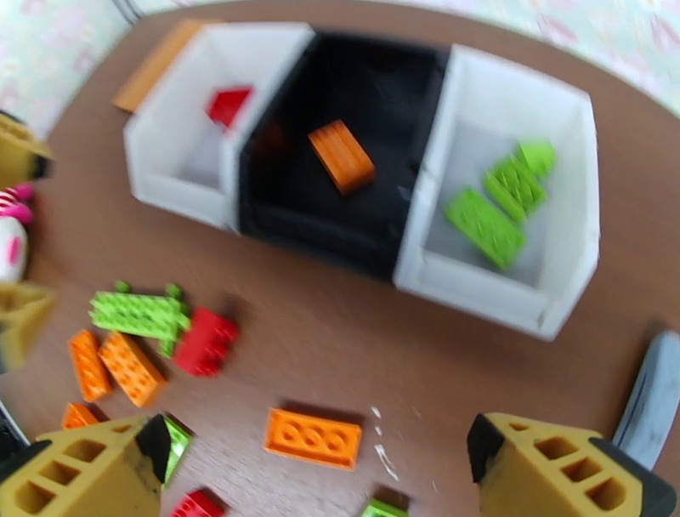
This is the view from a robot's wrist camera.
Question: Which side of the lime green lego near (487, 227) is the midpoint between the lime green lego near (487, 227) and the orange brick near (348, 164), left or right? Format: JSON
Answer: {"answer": "left"}

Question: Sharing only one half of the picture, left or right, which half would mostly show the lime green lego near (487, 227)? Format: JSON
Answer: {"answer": "right"}

